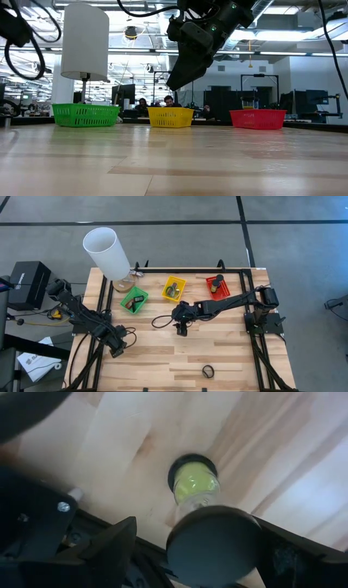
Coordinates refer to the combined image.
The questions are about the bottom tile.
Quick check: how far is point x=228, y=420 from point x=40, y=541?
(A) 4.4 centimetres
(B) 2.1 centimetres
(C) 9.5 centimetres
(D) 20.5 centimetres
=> D
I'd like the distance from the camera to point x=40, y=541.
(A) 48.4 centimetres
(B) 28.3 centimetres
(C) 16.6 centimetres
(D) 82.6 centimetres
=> C
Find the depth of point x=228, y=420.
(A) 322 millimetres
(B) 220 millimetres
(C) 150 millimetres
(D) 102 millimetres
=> C
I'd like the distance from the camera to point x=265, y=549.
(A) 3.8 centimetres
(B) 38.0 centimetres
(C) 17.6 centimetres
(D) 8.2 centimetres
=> D
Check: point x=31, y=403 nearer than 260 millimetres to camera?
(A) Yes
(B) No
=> A
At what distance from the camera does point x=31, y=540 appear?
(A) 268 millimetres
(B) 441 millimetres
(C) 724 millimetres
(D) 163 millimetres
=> D
